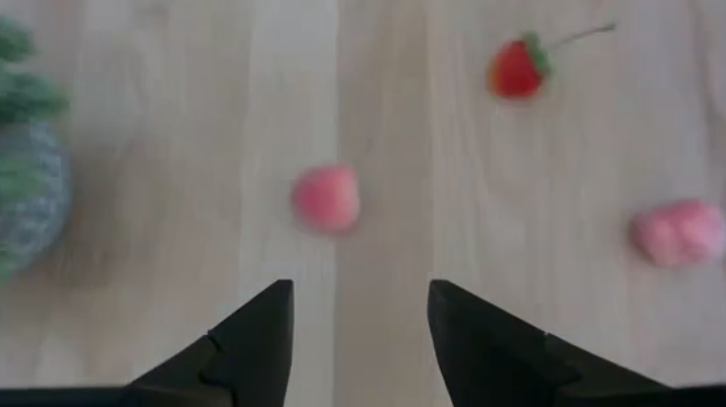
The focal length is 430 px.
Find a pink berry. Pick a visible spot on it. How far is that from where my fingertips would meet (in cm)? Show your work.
Where the fingertips would meet: at (365, 302), depth: about 11.0 cm
Pink berry: at (326, 200), depth: about 18.7 cm
Forward = object depth - fingertip depth = 18.7 - 11.0 = 7.7 cm
Right of the fingertips: about -1.0 cm
Down from the fingertips: about -3.1 cm
Distance = sqrt(forward^2 + right^2 + down^2) = sqrt(7.7^2 + (-1.0)^2 + (-3.1)^2) = 8.4 cm
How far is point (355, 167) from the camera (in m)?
0.214
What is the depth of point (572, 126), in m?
0.215
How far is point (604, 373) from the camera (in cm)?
6.0
